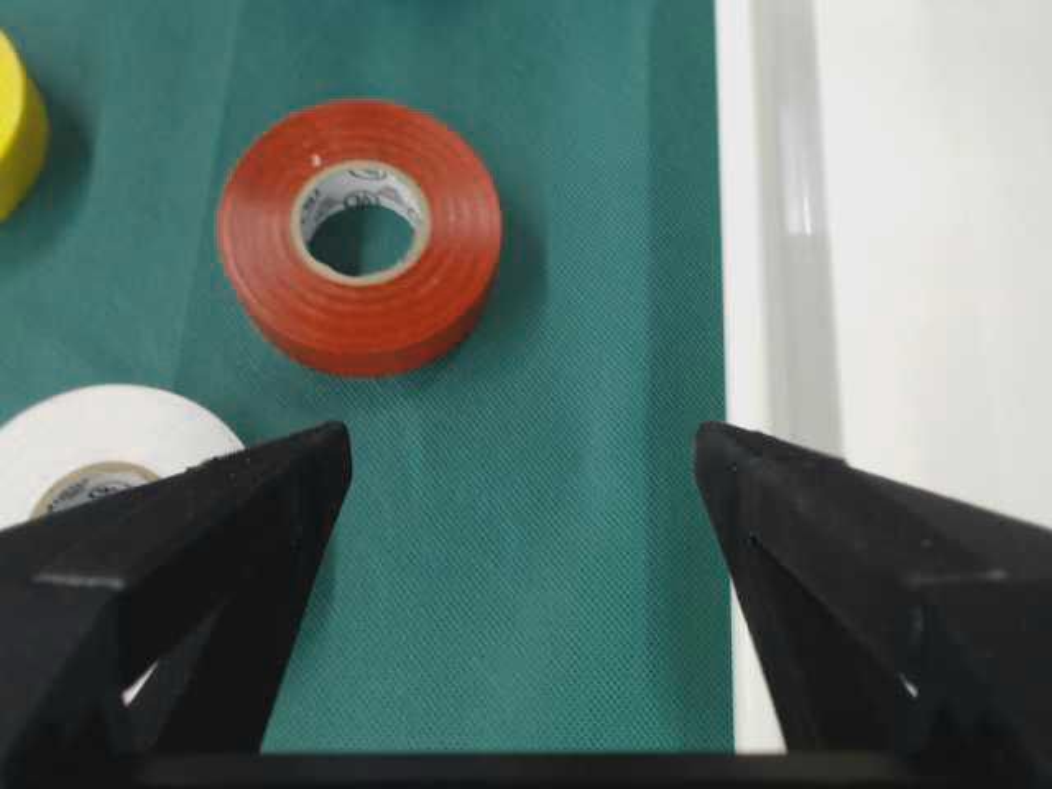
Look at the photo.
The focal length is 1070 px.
[request] please estimate depth for the white roll at 99,434
[A] 255 mm
[B] 133 mm
[reply] [A]
[request] I need the width of the red-orange roll at 446,265.
[A] 73 mm
[B] 38 mm
[reply] [A]
